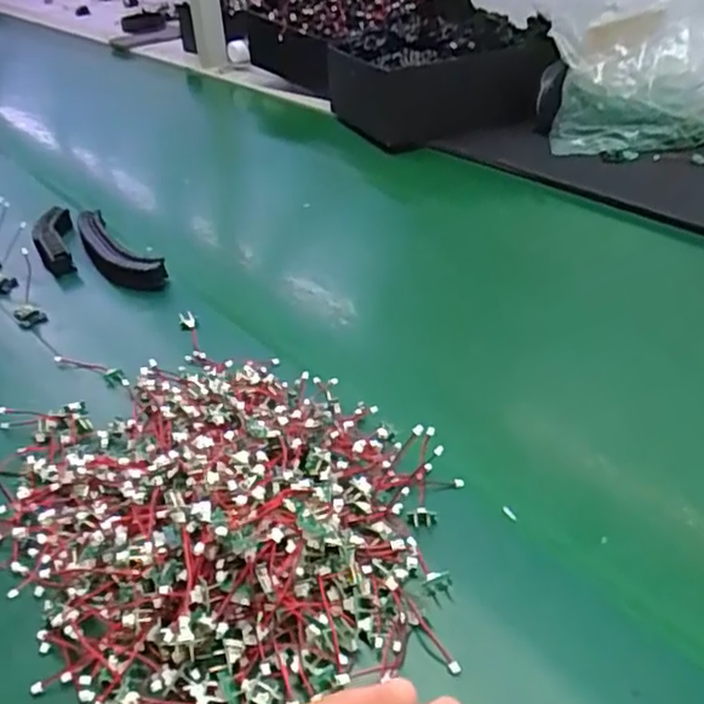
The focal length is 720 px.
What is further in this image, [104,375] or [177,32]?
[177,32]

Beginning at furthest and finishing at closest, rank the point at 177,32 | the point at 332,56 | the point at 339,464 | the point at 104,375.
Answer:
1. the point at 177,32
2. the point at 332,56
3. the point at 104,375
4. the point at 339,464

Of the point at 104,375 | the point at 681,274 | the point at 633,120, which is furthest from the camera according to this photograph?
the point at 633,120

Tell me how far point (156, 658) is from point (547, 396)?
60.9cm

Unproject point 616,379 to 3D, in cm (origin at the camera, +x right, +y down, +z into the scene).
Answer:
(28.5, 3.1, 81.6)

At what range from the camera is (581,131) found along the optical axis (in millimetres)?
885

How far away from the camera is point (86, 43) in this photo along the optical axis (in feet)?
5.40

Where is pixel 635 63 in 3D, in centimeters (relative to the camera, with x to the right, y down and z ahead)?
(31.8, -32.6, 85.6)

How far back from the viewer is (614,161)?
843 millimetres

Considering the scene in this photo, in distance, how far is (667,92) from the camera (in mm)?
862

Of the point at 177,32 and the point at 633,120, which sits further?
the point at 177,32

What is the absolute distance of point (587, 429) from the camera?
834mm

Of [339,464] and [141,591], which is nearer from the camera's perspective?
[141,591]

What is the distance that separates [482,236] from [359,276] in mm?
165

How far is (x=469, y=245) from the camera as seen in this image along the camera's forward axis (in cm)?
83.8

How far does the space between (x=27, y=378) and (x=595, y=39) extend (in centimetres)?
75.2

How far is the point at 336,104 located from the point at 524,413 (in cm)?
50.5

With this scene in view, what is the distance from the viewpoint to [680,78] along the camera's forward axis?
0.87 meters

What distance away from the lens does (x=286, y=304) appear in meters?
0.97

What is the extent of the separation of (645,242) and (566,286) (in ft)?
0.28

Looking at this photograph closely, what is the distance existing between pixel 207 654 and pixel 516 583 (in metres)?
0.16

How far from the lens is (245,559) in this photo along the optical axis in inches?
13.47

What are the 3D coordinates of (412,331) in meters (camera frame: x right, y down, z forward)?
(0.073, -0.025, 0.901)
